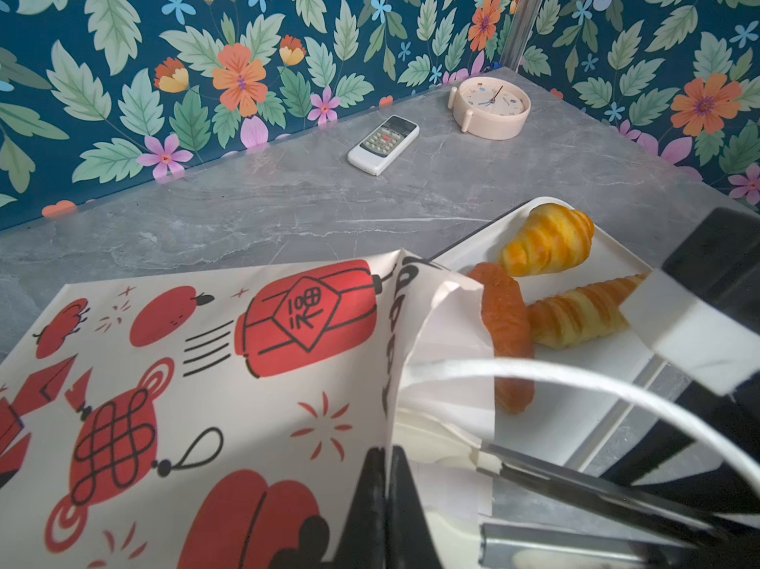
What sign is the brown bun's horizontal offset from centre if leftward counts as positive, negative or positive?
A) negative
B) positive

A) negative

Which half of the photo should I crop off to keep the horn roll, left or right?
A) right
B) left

B) left

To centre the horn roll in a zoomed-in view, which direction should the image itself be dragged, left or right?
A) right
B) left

B) left

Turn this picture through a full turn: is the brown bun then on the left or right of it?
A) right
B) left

A) right

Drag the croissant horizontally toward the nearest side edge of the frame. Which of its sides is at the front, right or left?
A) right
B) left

A) right

